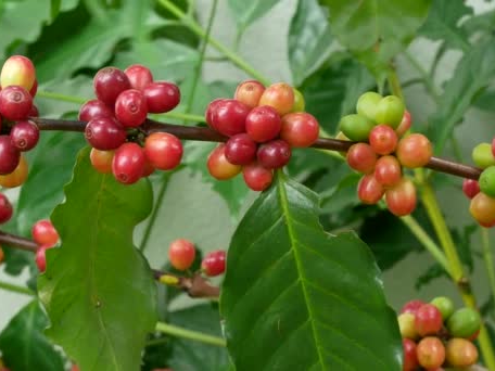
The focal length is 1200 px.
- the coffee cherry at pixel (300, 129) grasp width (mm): 14
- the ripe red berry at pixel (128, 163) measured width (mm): 11
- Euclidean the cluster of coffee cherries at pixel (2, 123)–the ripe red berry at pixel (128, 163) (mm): 51
